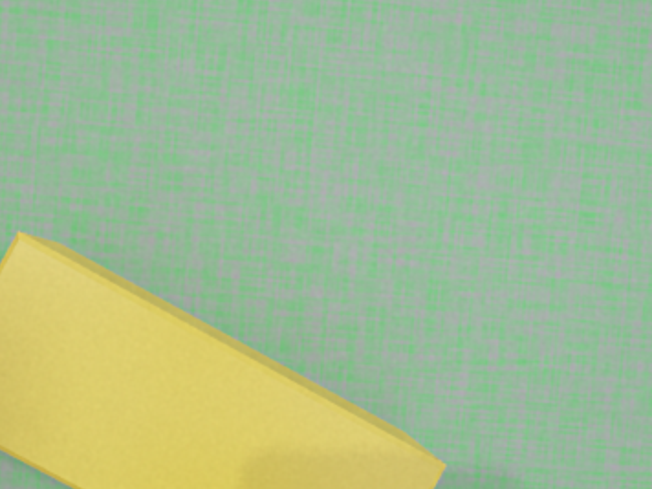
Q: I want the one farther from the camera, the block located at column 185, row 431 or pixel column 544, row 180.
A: pixel column 544, row 180
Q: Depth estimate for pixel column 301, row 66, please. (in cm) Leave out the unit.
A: 19.2
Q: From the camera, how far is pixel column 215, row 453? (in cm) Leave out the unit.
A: 14.4
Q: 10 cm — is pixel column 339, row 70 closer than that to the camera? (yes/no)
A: no
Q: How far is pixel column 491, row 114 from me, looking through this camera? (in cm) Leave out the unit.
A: 19.8
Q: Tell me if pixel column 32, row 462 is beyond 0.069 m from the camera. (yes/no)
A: yes
